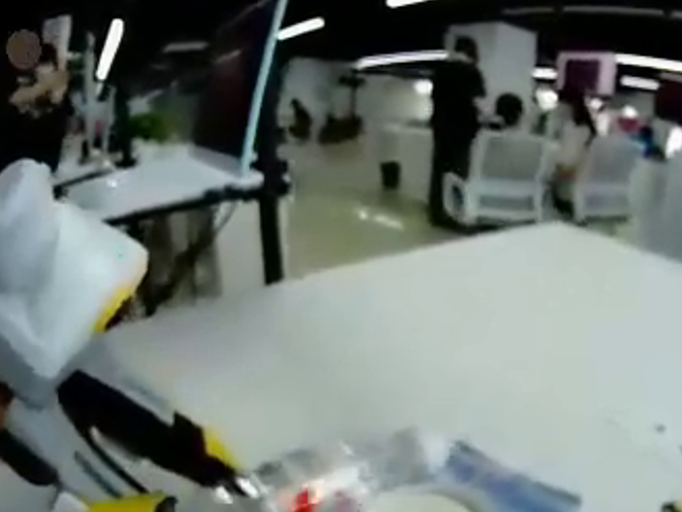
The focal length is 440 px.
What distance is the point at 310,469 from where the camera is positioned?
0.20 metres

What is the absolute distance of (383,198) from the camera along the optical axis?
471.9 centimetres

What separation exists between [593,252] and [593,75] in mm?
2723

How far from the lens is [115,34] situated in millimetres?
4100

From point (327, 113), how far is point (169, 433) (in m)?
5.42

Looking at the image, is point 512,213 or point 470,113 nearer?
point 512,213

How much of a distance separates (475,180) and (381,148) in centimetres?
276.0

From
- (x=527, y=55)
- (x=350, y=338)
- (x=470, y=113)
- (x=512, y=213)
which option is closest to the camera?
(x=350, y=338)

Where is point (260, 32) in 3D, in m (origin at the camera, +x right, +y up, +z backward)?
(-0.109, 0.283, -0.502)

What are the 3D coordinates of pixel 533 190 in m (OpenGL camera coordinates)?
(1.137, 0.418, -2.456)

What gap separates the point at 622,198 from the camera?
8.061ft

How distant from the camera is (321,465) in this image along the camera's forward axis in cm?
20.6

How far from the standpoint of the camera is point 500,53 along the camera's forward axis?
4.94 meters

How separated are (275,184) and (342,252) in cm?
248.6

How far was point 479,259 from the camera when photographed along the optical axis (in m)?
0.68

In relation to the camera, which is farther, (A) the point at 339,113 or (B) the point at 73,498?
(A) the point at 339,113

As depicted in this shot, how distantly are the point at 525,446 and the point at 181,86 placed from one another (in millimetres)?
5483

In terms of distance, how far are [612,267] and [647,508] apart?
0.54 metres

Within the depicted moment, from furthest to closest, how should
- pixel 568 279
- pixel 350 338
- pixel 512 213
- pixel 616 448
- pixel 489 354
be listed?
pixel 512 213 → pixel 568 279 → pixel 350 338 → pixel 489 354 → pixel 616 448

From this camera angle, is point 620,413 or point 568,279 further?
point 568,279

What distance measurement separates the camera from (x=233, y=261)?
6.337ft

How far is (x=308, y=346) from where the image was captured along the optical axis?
0.44m

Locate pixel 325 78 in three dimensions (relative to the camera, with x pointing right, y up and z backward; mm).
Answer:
(-251, 2219, -5199)
